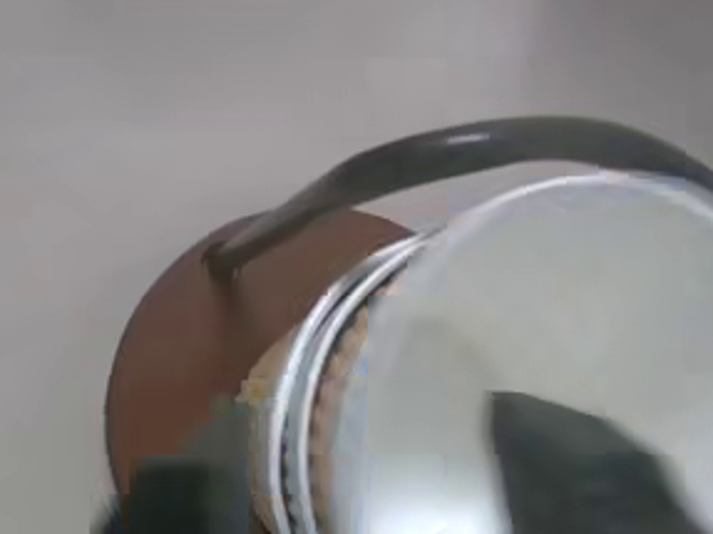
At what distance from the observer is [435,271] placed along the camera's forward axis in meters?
0.114

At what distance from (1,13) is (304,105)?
0.256 ft

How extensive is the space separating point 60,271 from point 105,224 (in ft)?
0.052

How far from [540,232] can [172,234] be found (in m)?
0.138

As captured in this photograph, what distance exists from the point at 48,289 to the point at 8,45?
0.198 feet

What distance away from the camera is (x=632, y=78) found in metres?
0.291

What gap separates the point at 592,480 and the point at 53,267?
0.572 feet

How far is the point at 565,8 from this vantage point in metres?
0.286

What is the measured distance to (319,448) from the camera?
113 millimetres

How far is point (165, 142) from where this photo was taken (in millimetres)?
242

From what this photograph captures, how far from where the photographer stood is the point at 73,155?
0.235 meters

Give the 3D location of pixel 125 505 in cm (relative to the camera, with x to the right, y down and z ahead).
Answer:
(-2.0, 2.1, 8.3)

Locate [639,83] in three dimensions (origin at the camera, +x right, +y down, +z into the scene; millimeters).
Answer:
(81, -52, 291)

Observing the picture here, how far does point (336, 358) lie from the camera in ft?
0.403

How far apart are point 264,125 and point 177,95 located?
0.023 m

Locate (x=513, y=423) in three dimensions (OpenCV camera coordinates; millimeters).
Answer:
(15, 15, 94)

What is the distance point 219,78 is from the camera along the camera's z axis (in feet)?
0.820

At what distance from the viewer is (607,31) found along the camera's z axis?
0.290 meters
